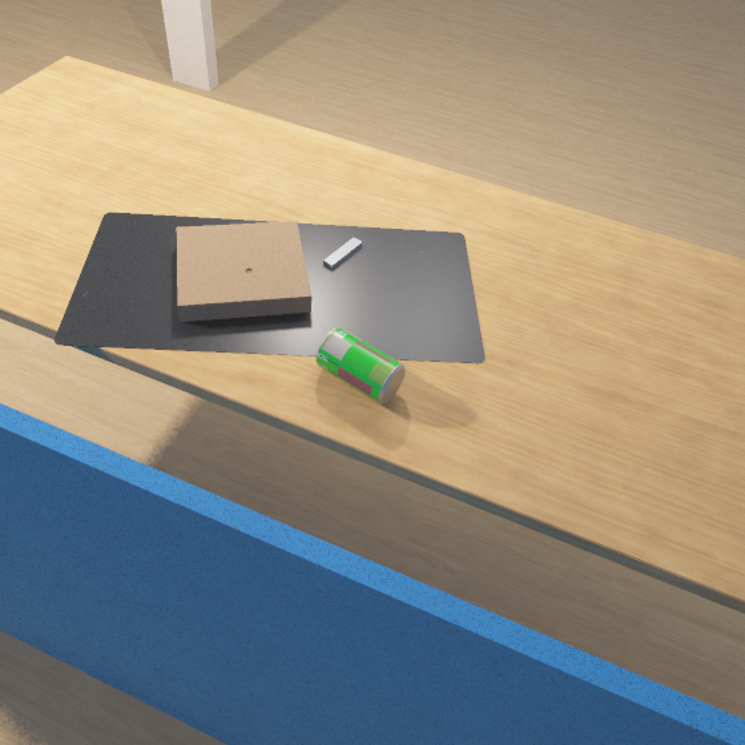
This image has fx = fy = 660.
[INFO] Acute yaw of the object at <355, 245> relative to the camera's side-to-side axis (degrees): 54
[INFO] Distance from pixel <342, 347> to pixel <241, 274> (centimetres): 24
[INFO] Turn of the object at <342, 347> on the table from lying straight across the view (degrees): 36
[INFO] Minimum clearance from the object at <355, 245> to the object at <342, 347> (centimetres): 19
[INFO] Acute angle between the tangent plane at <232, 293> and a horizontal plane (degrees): 0
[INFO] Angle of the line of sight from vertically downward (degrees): 40
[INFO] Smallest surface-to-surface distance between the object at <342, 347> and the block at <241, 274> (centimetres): 9
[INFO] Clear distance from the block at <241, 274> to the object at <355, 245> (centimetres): 4
